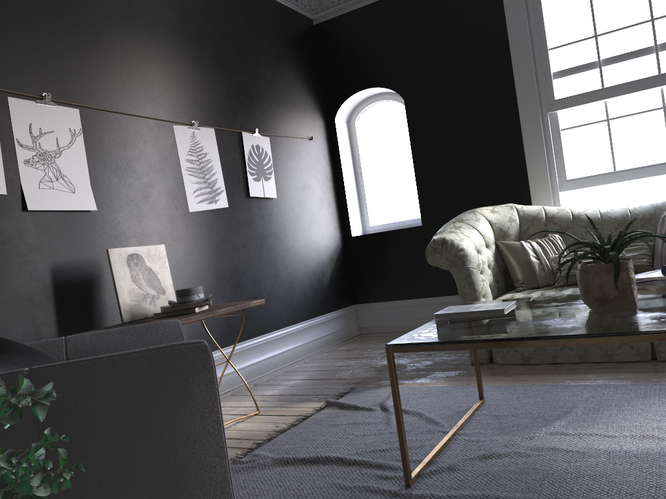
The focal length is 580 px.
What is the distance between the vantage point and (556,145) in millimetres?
5214

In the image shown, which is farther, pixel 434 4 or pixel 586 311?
pixel 434 4

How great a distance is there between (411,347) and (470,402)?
4.04 feet

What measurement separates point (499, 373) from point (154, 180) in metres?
2.71

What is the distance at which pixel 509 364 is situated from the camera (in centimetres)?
398

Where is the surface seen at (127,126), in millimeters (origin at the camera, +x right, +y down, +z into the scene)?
(-1402, -921, 3939)

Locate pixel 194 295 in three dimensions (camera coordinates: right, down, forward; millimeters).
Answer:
(-814, 201, 3380)

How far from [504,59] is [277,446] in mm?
4227

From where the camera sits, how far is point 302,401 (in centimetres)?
379

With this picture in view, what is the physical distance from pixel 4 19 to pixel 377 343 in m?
3.95

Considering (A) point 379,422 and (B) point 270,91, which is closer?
(A) point 379,422

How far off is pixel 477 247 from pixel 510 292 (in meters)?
0.44

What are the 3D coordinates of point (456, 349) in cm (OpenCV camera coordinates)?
(44, 32, 208)

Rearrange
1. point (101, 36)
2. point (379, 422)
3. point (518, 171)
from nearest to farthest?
1. point (379, 422)
2. point (101, 36)
3. point (518, 171)

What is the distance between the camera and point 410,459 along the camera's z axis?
8.17 feet

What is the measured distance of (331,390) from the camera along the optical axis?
3.97 metres

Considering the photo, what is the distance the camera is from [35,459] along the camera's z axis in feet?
2.53

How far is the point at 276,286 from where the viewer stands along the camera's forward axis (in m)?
5.20

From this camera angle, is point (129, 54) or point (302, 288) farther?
point (302, 288)

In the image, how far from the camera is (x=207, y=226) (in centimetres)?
451

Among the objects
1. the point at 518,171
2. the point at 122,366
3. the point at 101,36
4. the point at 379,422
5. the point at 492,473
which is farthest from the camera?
the point at 518,171

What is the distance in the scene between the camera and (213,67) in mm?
4807

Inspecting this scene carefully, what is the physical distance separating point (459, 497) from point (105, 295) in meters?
2.52
